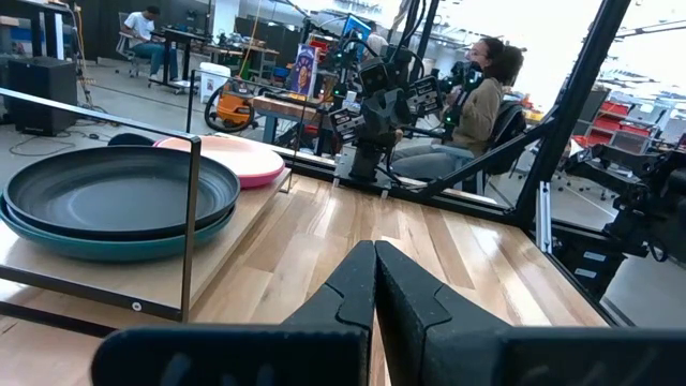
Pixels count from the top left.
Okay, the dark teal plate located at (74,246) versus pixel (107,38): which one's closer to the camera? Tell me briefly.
The nearer one is the dark teal plate located at (74,246).
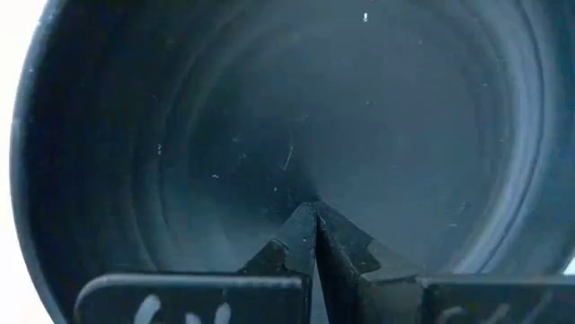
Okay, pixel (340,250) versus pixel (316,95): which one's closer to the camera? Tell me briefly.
The nearer one is pixel (340,250).
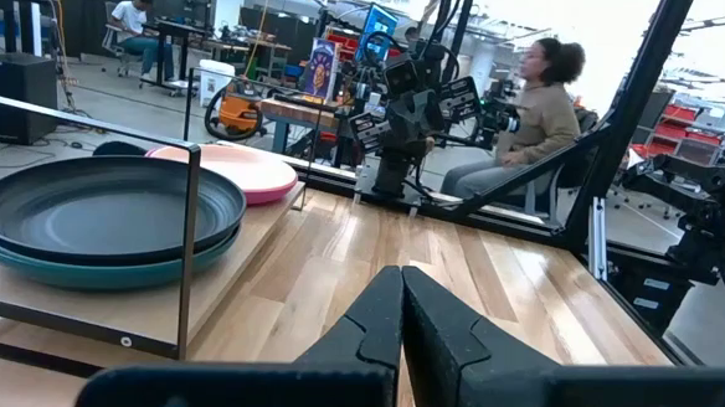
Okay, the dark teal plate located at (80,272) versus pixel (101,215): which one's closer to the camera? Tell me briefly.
The nearer one is the dark teal plate located at (80,272).
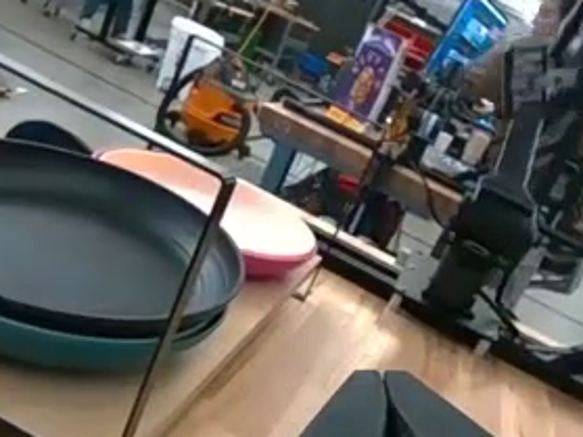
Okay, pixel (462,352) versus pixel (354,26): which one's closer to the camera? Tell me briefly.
The nearer one is pixel (462,352).
